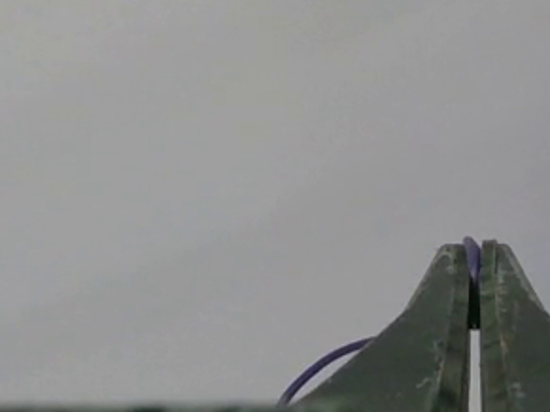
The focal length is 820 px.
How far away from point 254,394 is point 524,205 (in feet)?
1.059

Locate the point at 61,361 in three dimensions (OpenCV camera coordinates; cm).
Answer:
(-17.8, 13.5, 79.4)

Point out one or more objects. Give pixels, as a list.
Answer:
- thin purple cable (322, 363)

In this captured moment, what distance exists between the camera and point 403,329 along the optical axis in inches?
3.91

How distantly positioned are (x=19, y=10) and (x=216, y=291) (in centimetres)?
26.0

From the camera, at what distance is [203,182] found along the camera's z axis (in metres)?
0.630

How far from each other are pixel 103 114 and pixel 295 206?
14.8 cm

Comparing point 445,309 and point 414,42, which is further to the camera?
point 414,42

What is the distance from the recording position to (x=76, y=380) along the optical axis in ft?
2.652

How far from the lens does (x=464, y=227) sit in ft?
1.973

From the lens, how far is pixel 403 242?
62.5cm

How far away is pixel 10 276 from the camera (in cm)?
73.8

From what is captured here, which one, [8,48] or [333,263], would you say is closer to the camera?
[8,48]

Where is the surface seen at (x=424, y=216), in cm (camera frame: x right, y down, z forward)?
(11.1, 0.8, 60.3)

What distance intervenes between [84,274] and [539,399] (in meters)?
0.667

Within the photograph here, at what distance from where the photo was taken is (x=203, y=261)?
68.1 cm

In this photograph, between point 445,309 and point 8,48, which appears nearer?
point 445,309

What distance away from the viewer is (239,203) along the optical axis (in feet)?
2.084
